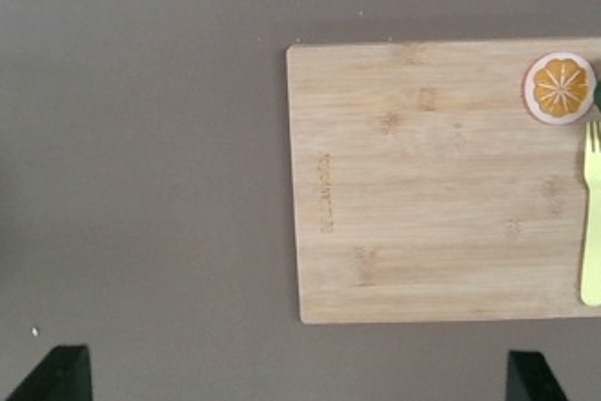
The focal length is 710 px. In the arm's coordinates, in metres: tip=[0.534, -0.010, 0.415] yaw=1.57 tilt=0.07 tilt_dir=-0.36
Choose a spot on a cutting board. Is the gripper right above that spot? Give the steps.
Cutting board: pixel (458, 179)
Spot straight below the gripper: (346, 92)
Gap right in the picture ~ 0.089 m
Gap up in the picture ~ -0.073 m
Picture right, in the arm's axes = (cos(yaw), sin(yaw)) = (cos(1.57), sin(1.57)) = (0.001, 1.000)
Picture up, in the arm's axes = (-sin(yaw), cos(yaw)) = (-1.000, 0.001)
Move = gap right * picture right + gap up * picture up = 0.089 * (0.001, 1.000) + (-0.073) * (-1.000, 0.001) = (0.073, 0.089) m
Goal = tip + move = (0.534, -0.010) + (0.073, 0.089) = (0.607, 0.079) m
Length of the move = sqrt(0.073**2 + 0.089**2) = 0.115 m
Lined up (within 0.02 m)? 0.115 >= 0.02, so no
